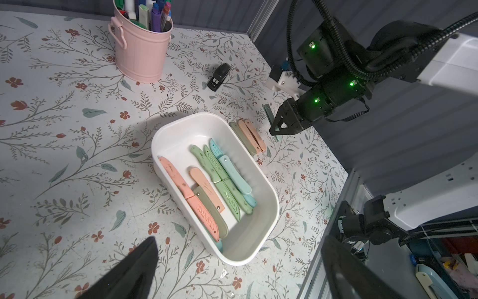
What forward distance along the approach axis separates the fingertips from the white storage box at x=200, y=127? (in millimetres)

278 mm along the approach axis.

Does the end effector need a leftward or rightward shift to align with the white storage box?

My answer: left.

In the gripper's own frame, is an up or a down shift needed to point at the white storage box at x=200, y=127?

Go down.

